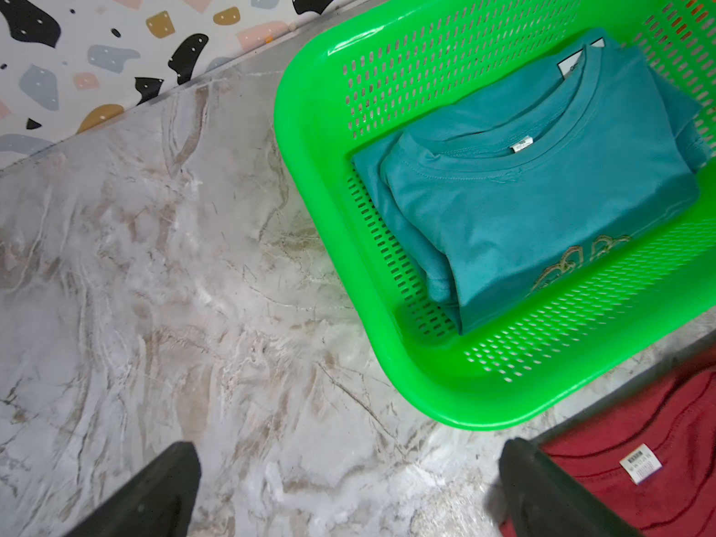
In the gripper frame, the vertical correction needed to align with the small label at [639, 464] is 15.0 cm down.
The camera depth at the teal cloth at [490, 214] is 25.8 cm.
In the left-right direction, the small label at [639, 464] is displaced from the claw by 23.3 cm right.
